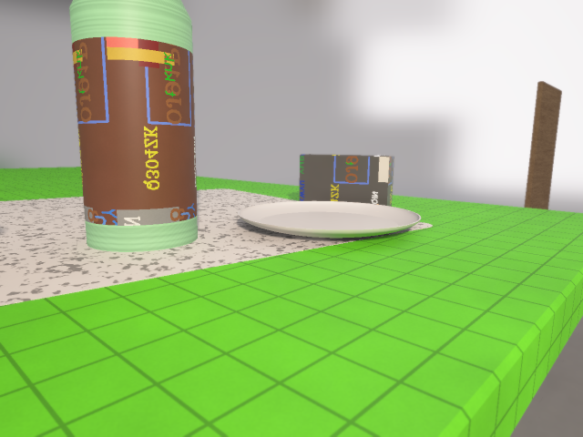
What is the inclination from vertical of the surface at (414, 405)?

90°

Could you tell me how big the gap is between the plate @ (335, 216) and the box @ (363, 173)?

0.7 inches

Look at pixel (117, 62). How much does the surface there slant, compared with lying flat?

90°

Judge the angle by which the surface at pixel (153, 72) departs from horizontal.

90°

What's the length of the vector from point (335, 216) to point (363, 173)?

2.6 inches

